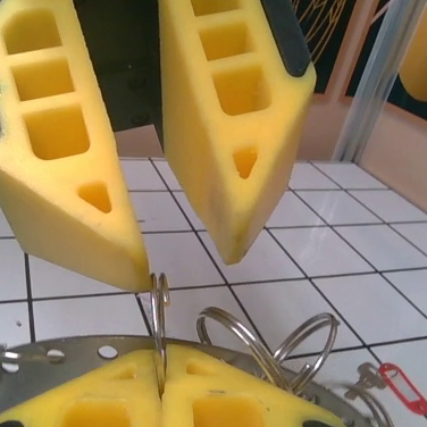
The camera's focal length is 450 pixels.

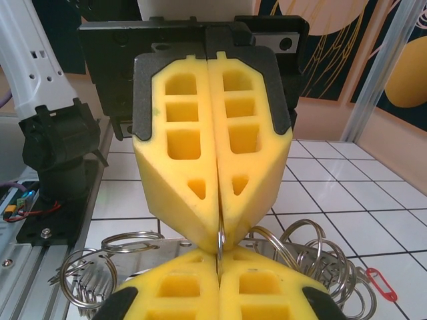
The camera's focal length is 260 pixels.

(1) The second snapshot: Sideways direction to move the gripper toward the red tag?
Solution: Right
